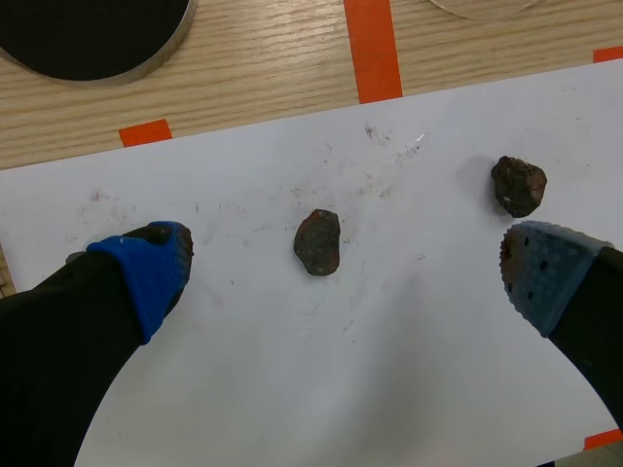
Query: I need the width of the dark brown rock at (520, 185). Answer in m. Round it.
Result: 0.02 m
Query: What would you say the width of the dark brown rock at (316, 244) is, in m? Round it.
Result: 0.02 m
